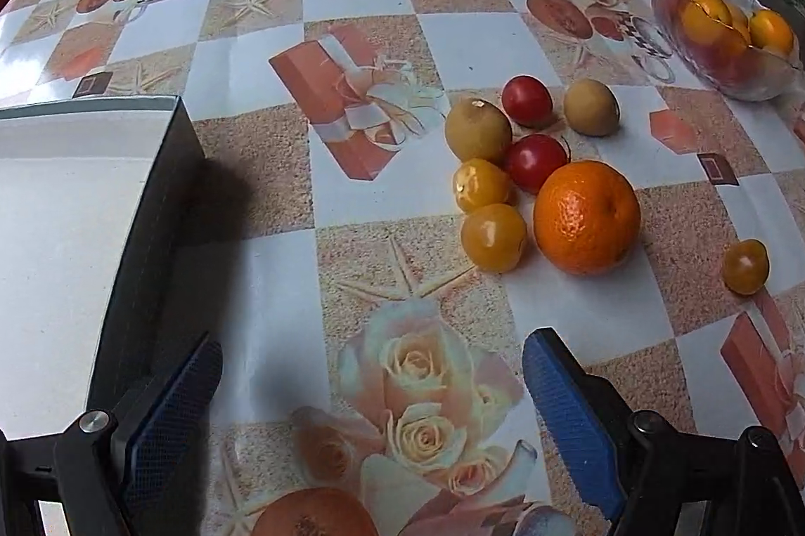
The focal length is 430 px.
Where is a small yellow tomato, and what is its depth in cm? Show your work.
Pixel: (481, 182)
Opposite edges: (453, 190), (507, 175)
Size in the image = √((507 − 453)² + (190 − 175)²) = 56 px
Real size ≈ 2.0 cm
Depth = focal length × real size ÷ size in the image = 430 × 2.0 ÷ 56 = 15.4 cm
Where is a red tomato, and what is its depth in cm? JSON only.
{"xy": [533, 157], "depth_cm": 15.2}
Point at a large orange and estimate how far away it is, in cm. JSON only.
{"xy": [587, 208], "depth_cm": 12.4}
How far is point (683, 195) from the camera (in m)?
0.163
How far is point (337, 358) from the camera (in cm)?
13.3
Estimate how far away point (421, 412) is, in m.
0.124
